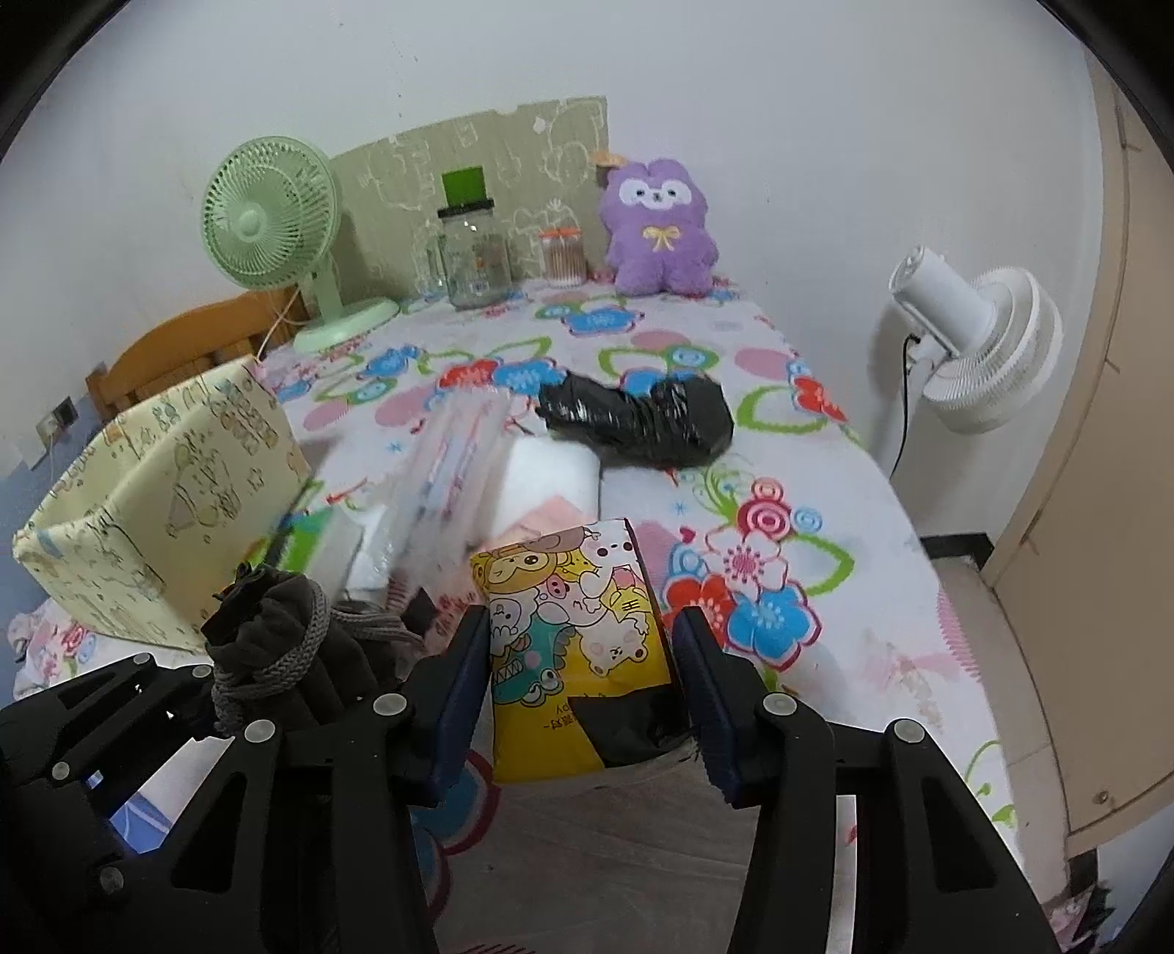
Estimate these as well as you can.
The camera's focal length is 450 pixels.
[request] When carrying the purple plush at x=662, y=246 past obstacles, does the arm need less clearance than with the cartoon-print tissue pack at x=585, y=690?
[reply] No.
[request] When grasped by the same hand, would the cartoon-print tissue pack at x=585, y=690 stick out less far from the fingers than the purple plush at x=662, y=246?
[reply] Yes.
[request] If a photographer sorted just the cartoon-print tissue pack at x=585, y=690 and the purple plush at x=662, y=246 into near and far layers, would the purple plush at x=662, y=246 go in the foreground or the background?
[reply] The background.
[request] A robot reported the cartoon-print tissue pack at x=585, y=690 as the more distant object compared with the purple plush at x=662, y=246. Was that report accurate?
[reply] No.
